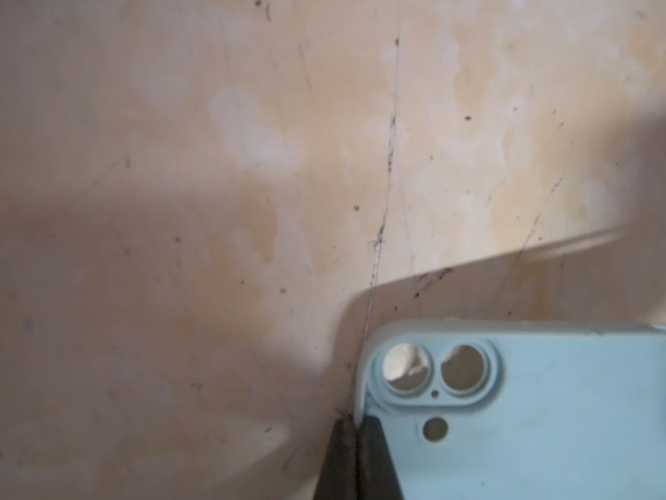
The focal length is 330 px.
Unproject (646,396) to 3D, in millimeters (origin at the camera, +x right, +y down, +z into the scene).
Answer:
(99, 43, 96)

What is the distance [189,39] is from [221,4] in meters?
0.011

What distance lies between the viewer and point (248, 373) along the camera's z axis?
0.297ft

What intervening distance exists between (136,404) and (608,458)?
139 millimetres

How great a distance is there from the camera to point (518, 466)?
3.86 inches

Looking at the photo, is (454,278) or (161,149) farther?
(454,278)

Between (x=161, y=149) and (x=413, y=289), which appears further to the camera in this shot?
(x=413, y=289)

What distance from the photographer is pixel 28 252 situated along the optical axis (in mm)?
76

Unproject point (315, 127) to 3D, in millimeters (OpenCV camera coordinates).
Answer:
(-4, -31, 90)

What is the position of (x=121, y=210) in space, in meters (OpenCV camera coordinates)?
(-0.048, -0.009, 0.080)

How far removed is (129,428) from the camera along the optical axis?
8.4 cm

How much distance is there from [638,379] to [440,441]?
65 millimetres

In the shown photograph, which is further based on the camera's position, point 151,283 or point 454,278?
point 454,278

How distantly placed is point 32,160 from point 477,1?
4.88 inches

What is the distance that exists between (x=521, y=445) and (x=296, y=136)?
109 mm

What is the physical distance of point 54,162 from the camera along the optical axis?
7.6 cm

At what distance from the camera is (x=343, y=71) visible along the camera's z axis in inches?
3.56

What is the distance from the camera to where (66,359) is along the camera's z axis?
3.13 inches

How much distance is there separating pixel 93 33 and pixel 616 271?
0.599 feet

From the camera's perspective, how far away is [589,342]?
95 millimetres

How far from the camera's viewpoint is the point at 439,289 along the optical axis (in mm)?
104
